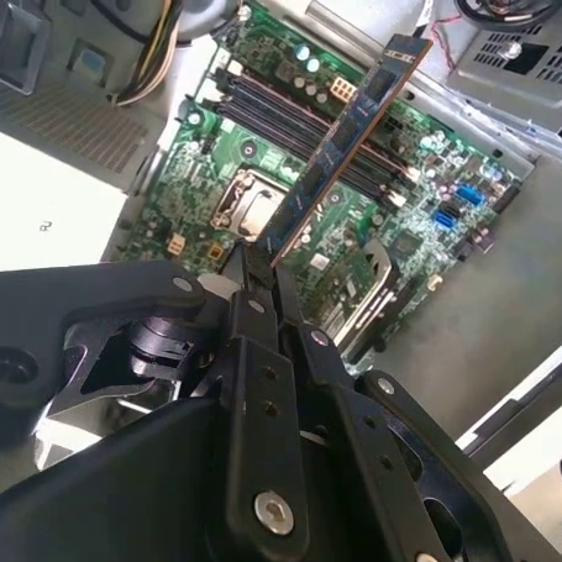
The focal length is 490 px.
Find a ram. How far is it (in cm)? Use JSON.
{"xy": [346, 134], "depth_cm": 14.9}
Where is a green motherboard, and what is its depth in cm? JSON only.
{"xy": [210, 185], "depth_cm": 36.5}
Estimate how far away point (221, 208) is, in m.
0.37
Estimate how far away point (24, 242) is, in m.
0.23
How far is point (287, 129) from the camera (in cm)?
33.8
